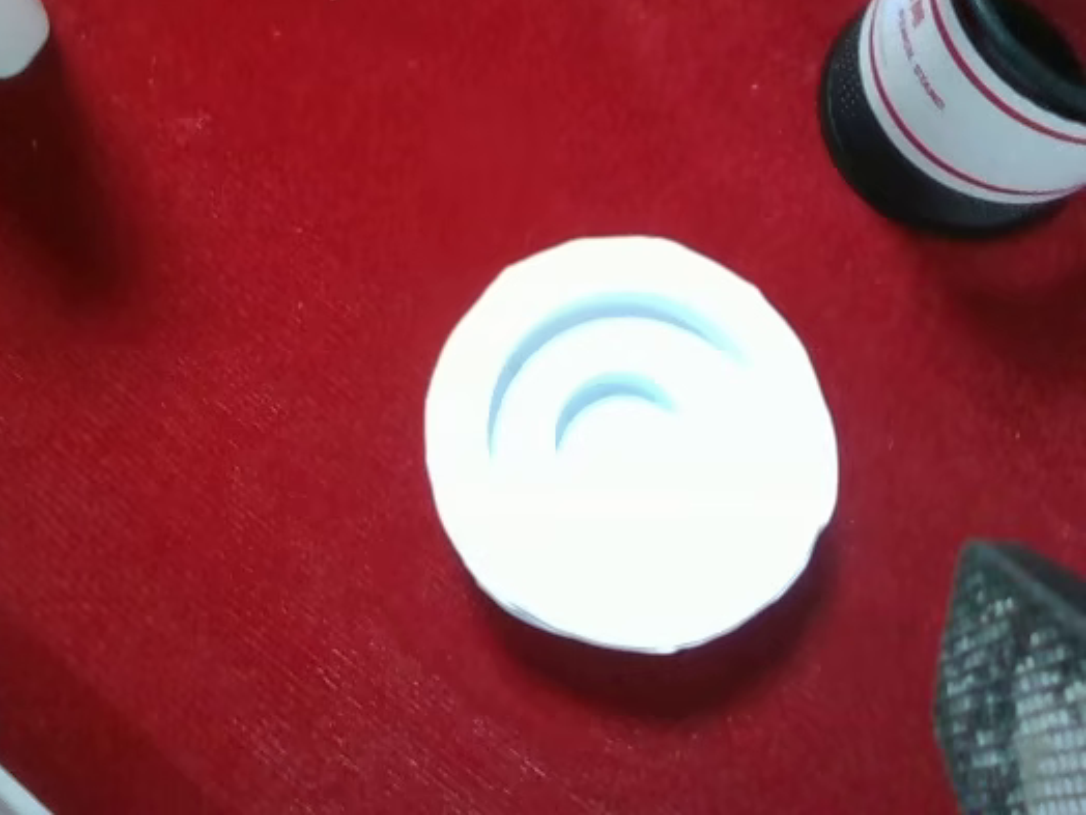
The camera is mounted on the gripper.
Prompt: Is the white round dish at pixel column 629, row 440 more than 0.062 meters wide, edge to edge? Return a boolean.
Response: True

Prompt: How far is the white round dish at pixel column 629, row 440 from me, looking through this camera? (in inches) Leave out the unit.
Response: 13.1

